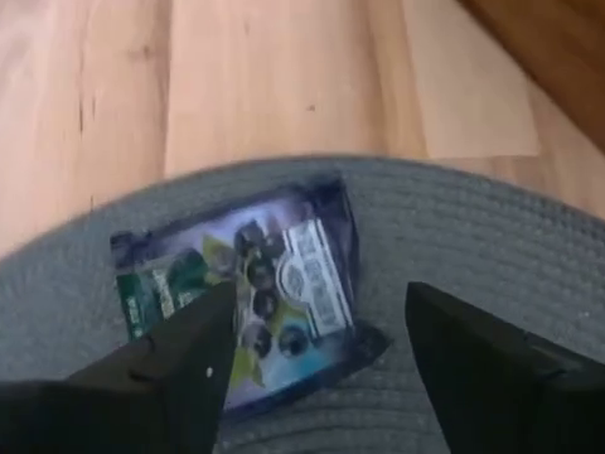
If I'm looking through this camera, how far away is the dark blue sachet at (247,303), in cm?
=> 11.6
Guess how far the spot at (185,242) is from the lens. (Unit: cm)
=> 12.8
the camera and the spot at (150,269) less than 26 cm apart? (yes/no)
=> yes
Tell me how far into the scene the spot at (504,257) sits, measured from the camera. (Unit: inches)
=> 5.4
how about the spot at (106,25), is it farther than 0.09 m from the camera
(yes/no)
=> yes
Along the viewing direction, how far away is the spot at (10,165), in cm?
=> 13.9
